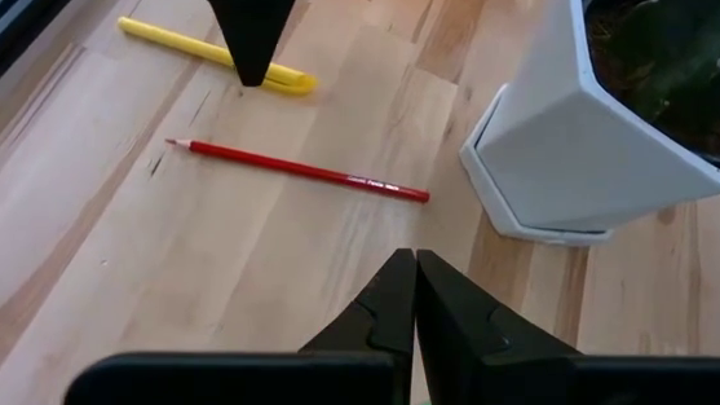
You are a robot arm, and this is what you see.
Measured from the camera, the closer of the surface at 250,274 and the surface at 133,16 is the surface at 250,274.
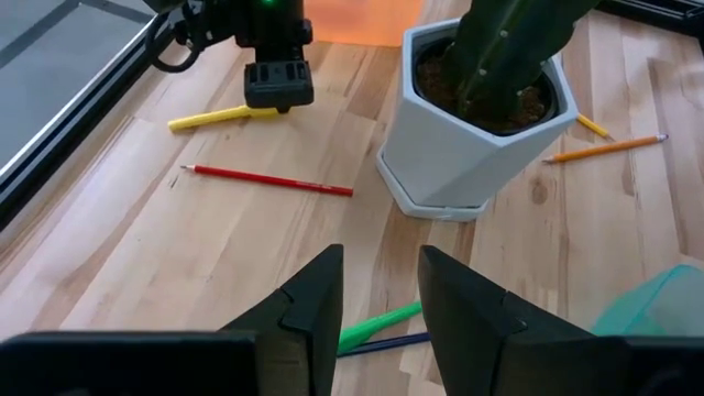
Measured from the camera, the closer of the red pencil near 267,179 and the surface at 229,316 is the surface at 229,316.
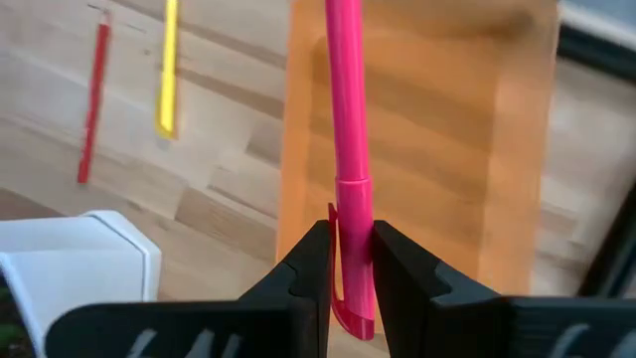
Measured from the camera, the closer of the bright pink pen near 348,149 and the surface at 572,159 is the bright pink pen near 348,149.
